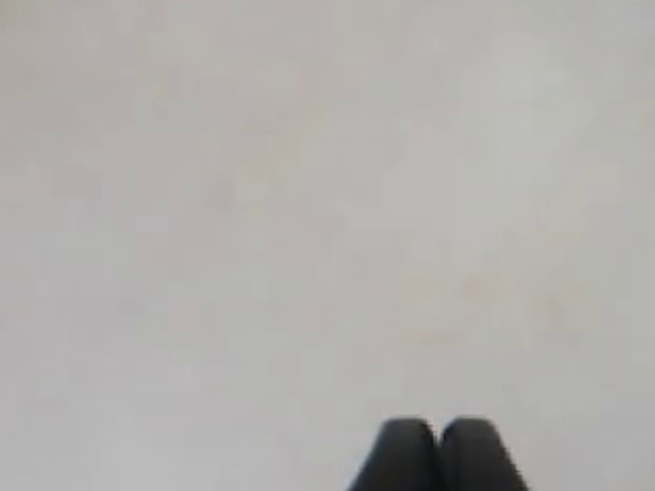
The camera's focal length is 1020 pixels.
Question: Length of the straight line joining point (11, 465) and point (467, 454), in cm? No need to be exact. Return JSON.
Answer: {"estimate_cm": 34}

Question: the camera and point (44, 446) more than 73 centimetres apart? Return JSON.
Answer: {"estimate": false}

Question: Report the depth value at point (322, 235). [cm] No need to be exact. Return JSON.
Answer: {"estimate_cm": 40}

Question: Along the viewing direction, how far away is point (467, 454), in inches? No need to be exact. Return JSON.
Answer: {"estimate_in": 4}

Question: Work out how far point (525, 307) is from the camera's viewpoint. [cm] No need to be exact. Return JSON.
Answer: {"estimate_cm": 39}

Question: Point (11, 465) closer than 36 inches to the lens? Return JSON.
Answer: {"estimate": true}

